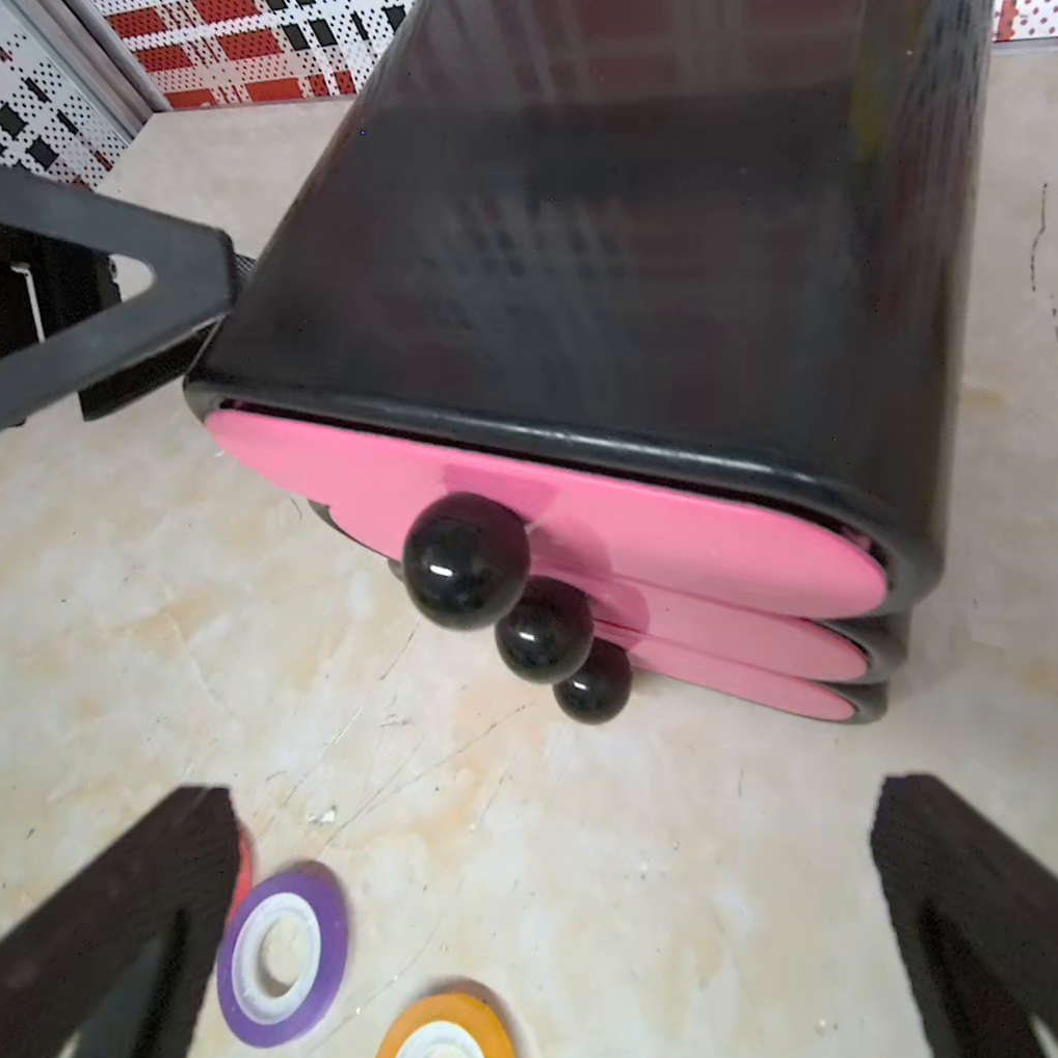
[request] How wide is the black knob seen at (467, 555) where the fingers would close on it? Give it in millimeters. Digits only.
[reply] 28
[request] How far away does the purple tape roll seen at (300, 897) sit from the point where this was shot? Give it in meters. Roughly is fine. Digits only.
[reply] 0.29
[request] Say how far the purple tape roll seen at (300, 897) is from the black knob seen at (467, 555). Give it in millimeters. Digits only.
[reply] 223
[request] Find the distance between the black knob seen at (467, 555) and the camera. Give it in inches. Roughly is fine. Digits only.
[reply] 6
